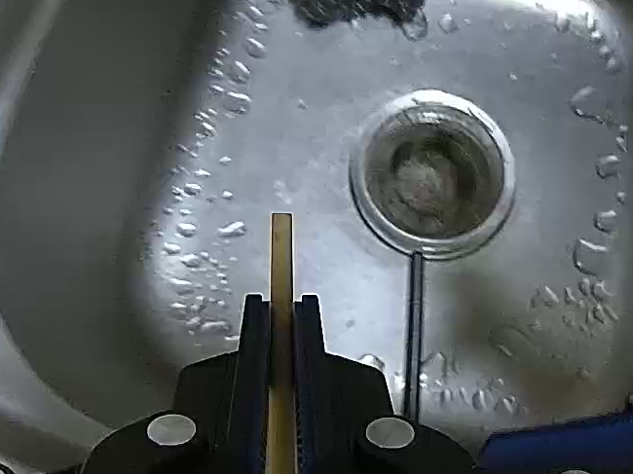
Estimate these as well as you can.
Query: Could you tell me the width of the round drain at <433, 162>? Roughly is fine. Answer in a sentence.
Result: To grasp the round drain at <433, 162>, the gripper must open about 114 millimetres.
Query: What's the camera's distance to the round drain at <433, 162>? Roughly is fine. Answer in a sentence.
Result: The estimated depth of the round drain at <433, 162> from the camera is 408 millimetres.
